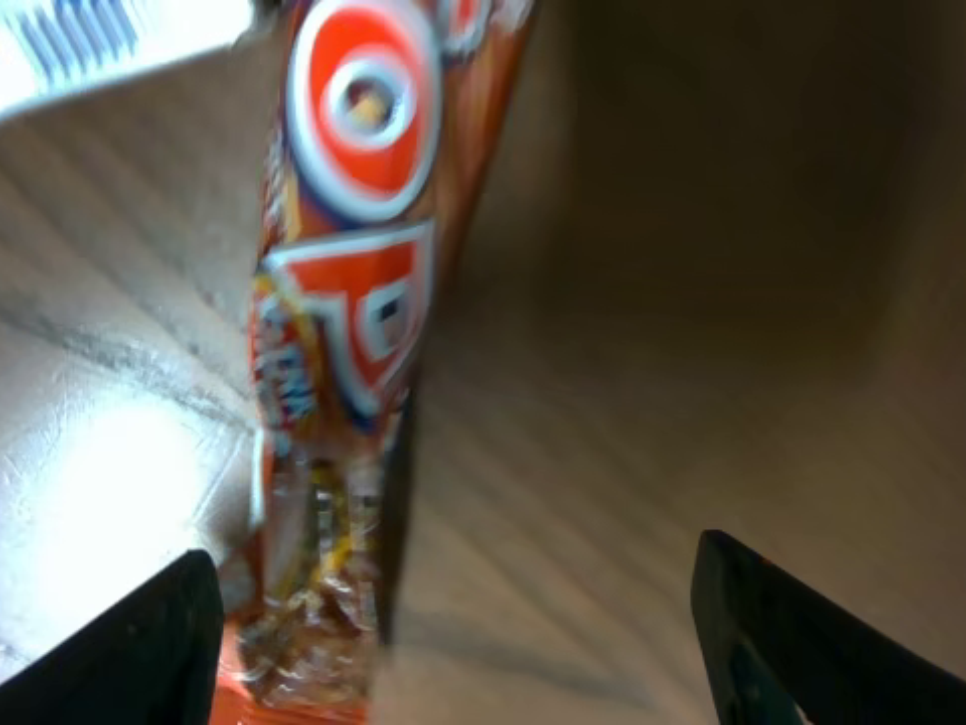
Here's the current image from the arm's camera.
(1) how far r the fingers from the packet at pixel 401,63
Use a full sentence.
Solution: Distance from the claw tips to the packet at pixel 401,63 is estimated at 77 mm.
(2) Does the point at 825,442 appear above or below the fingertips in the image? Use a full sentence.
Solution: The point at 825,442 appears above the fingertips in the image.
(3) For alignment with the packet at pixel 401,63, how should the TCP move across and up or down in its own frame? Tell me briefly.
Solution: Move 6 mm to the left and 71 mm up.
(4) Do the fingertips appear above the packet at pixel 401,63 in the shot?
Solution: No.
